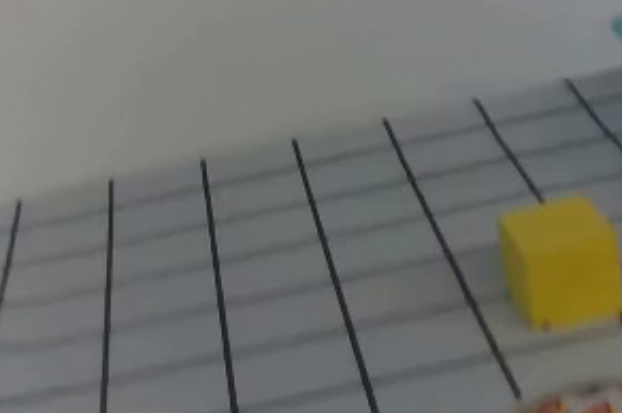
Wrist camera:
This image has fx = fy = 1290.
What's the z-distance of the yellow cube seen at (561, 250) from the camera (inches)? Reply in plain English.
The distance between the lens and the yellow cube seen at (561, 250) is 19.1in.
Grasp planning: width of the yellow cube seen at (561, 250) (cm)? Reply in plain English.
The physical width of the yellow cube seen at (561, 250) comes out to 4.6cm.
